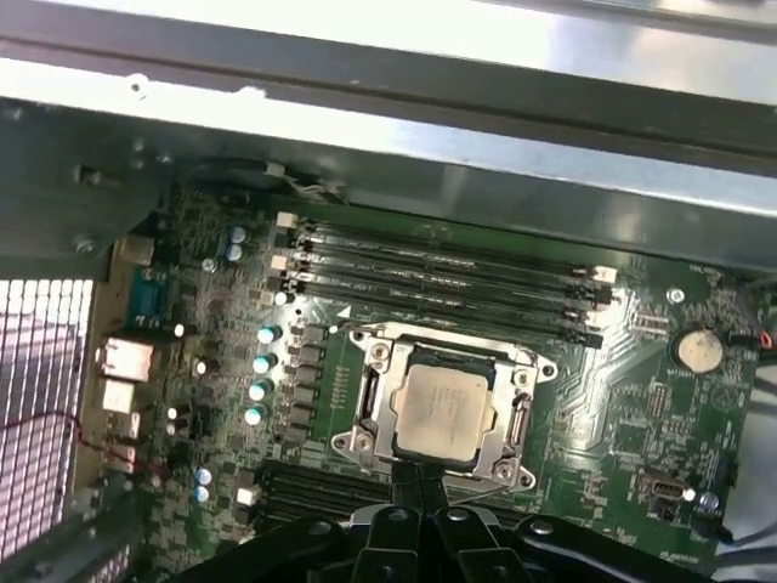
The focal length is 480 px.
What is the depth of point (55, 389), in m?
0.20
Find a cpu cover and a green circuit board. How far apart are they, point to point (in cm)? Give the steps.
Cpu cover: at (391, 419), depth ≈ 23.4 cm
Green circuit board: at (607, 414), depth ≈ 23.3 cm
Offset in the image plane ≈ 10.5 cm
Depth offset = 23.4 − 23.3 = 0.1 cm
Distance = √(offset in the image plane² + depth offset²) = √(10.5² + 0.1²) = 10.5 cm
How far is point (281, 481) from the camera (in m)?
0.24
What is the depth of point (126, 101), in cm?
9.3
